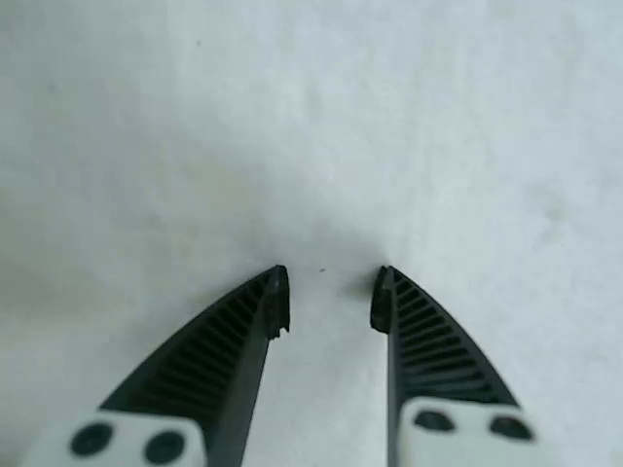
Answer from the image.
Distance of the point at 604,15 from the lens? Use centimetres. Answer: around 11.6 centimetres
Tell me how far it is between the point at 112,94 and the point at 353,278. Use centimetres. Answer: around 8.0 centimetres
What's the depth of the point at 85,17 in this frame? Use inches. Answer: around 4.0 inches
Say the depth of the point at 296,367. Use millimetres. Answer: around 135 millimetres
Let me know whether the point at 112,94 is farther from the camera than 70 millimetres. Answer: yep
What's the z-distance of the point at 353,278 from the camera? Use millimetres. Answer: around 129 millimetres
